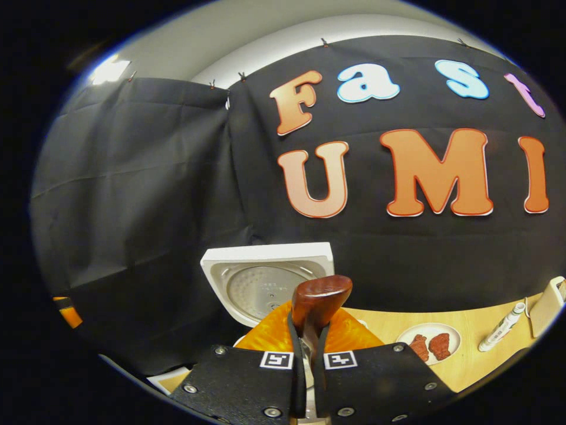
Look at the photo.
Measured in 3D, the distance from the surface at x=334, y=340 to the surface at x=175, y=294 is 0.771 meters.
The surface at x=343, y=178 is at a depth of 0.603 meters.
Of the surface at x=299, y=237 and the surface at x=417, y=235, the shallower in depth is the surface at x=417, y=235.
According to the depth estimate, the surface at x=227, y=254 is 0.292 meters from the camera.
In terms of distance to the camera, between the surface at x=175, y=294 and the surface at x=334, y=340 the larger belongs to the surface at x=175, y=294.
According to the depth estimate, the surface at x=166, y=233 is 0.629 meters from the camera.
